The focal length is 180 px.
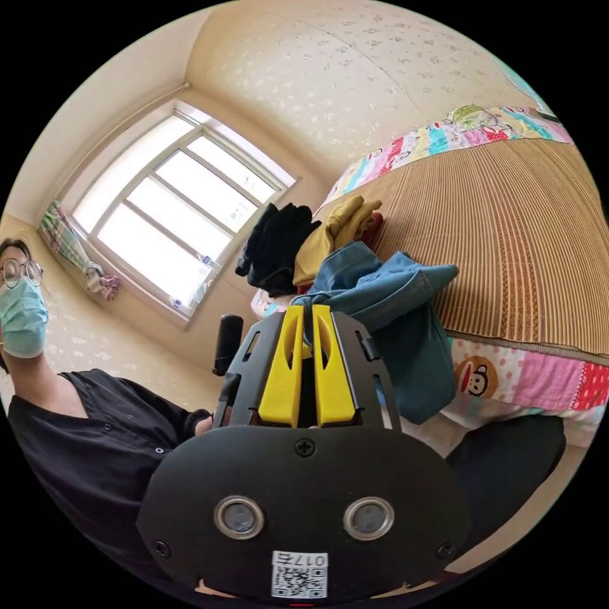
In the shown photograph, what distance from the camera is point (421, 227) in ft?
1.208

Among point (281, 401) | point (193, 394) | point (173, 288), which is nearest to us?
point (281, 401)

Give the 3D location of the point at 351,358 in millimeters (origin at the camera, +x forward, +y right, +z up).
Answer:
(79, 22, -22)

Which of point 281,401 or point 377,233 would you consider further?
point 377,233

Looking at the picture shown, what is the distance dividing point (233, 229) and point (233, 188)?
482 mm

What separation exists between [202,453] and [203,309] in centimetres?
156.1

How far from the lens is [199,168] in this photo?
131.4 centimetres

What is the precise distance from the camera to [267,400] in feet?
0.207

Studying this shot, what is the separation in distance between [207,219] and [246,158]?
891 millimetres

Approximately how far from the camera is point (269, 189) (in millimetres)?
1717

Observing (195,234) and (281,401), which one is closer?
(281,401)

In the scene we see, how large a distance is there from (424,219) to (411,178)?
332mm

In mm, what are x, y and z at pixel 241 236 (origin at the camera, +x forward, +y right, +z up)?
(1520, -580, 685)

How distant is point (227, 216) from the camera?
1.505 meters

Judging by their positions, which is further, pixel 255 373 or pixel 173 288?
pixel 173 288

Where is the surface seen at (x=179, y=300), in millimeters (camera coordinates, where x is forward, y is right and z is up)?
(1324, -1081, 81)

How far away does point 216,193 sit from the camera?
1.425 meters

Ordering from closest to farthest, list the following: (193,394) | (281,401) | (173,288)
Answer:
(281,401) → (193,394) → (173,288)

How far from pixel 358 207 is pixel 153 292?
5.454ft

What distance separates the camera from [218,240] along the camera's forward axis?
58.09 inches

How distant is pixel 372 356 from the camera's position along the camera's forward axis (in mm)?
79

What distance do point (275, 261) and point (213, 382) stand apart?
1.197 meters

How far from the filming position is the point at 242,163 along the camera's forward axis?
60.29 inches
